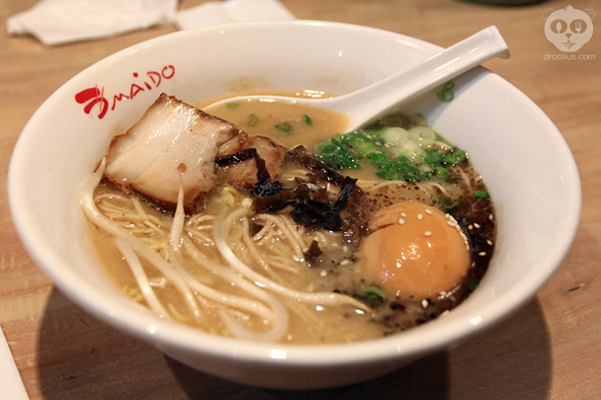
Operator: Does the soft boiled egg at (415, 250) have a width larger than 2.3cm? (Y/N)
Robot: Y
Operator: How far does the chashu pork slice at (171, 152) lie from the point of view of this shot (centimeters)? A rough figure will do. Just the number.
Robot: 28
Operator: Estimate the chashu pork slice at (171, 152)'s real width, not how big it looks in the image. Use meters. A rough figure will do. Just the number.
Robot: 0.06
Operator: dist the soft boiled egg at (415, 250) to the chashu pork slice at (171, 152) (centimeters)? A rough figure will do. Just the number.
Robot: 10
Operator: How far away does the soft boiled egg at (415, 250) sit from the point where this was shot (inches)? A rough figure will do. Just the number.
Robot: 10
